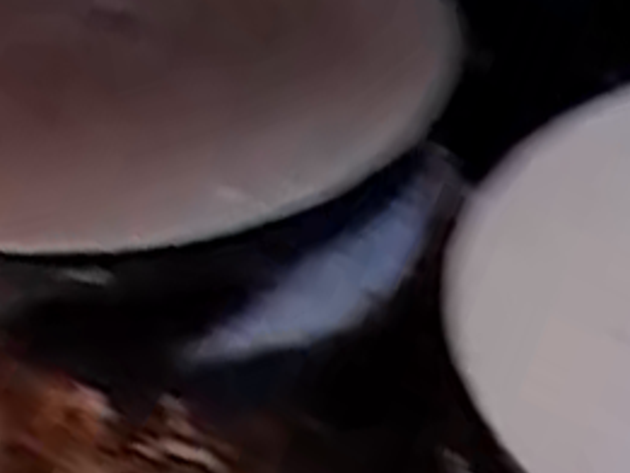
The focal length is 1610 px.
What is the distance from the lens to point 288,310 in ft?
3.089

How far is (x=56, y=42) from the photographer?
40.80 inches

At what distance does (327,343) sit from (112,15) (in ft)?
0.912

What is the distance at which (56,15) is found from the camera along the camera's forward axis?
1.058 metres

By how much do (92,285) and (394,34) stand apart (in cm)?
24.9

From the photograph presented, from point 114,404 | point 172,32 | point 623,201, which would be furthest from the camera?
point 172,32

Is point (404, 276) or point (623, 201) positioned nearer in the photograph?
point (623, 201)

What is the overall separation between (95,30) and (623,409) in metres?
0.471

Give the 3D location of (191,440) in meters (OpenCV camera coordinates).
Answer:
(-0.070, 0.116, 0.918)

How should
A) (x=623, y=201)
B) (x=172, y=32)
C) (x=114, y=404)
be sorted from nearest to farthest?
(x=623, y=201) → (x=114, y=404) → (x=172, y=32)

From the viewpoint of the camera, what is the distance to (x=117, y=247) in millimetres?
809

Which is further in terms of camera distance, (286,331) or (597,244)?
(286,331)

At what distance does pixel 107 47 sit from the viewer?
103.6cm

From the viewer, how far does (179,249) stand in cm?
83.1

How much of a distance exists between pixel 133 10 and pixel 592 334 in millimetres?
438

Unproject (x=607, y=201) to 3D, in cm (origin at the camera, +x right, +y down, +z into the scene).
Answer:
(13.8, -1.7, 75.6)

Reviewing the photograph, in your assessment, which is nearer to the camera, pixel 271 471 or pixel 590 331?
pixel 590 331

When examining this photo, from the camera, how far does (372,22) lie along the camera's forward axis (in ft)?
3.209

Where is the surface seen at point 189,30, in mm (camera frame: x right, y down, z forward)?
(-81, -134, 1050)

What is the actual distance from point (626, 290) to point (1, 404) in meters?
0.382

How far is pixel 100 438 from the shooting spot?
3.019ft

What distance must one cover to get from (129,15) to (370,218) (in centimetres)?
23.4

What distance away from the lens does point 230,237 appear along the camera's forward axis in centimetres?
82.7
